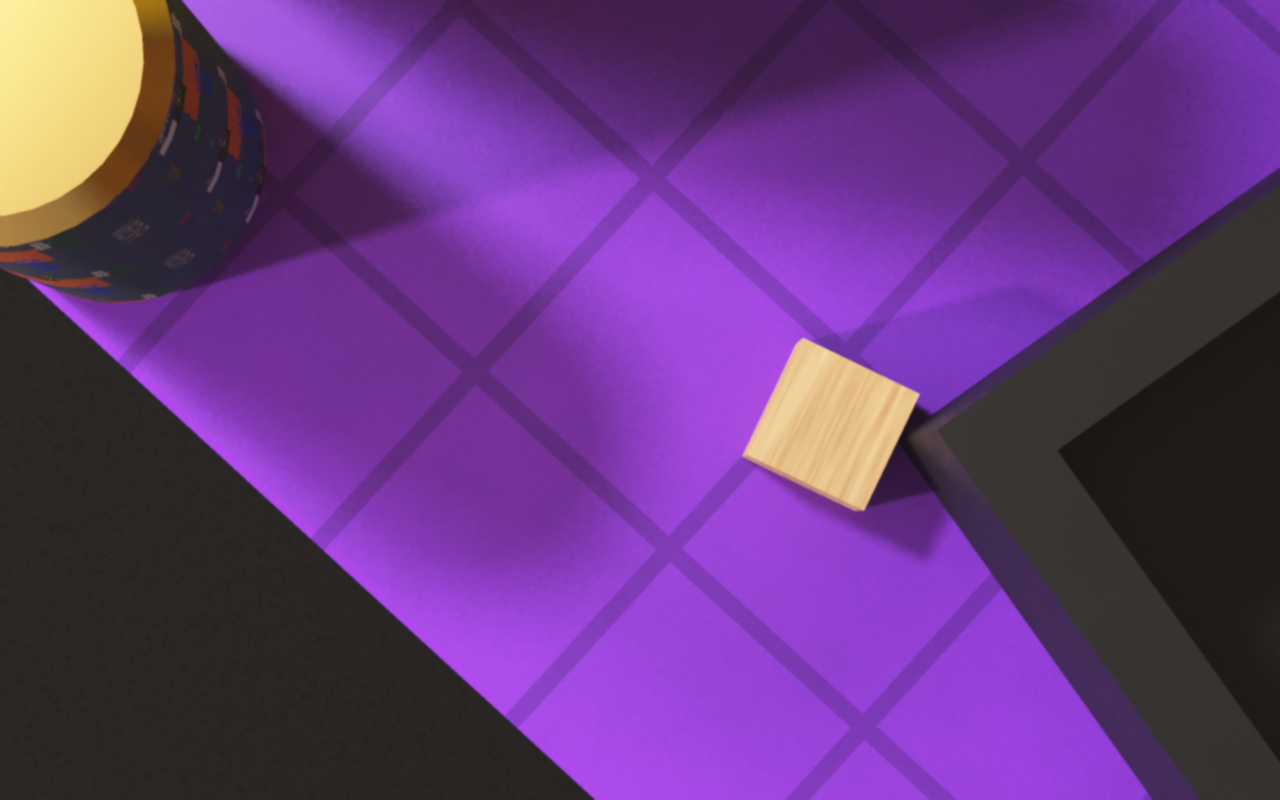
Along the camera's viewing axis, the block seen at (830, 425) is 58.5 centimetres out.
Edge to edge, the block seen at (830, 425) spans 2.3 centimetres.
